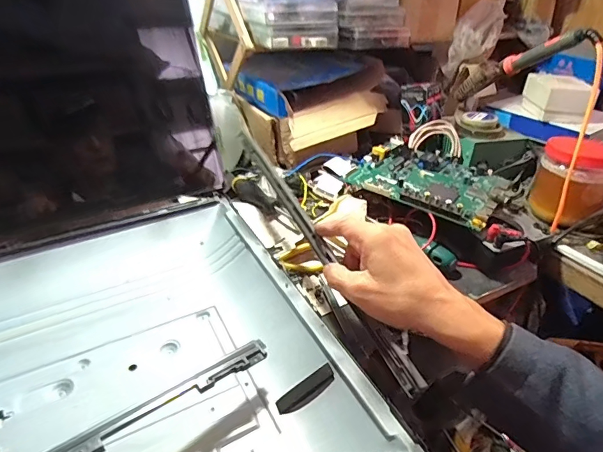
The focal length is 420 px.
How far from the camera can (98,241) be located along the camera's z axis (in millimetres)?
527

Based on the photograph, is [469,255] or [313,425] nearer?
[313,425]

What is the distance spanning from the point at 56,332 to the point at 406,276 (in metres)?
0.350

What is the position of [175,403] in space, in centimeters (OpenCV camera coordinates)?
(-10.7, 15.2, 36.7)

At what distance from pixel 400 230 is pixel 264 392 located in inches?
7.31

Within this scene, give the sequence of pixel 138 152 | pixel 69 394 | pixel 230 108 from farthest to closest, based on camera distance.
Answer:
pixel 138 152, pixel 230 108, pixel 69 394

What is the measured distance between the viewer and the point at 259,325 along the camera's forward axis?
421 millimetres

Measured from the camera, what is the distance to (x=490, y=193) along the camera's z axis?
553 mm

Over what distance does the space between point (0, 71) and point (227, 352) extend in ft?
5.425

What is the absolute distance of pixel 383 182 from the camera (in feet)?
1.887

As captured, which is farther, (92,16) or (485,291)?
(92,16)

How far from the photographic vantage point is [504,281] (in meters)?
0.504

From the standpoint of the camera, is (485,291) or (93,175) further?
(93,175)

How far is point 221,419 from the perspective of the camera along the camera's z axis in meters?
0.353

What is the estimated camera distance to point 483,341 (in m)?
0.323

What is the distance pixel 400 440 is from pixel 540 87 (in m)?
0.707

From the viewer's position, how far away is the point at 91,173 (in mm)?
1098

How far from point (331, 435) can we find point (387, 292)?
0.119m

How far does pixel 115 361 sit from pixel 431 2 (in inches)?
26.91

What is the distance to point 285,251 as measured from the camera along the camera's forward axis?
1.749 feet

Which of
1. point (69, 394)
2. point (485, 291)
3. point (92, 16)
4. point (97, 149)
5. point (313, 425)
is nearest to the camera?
point (313, 425)

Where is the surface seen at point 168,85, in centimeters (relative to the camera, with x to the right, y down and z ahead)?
(-62.9, -66.6, 204.3)

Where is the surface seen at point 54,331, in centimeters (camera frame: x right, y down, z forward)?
(-24.6, 10.6, 43.7)
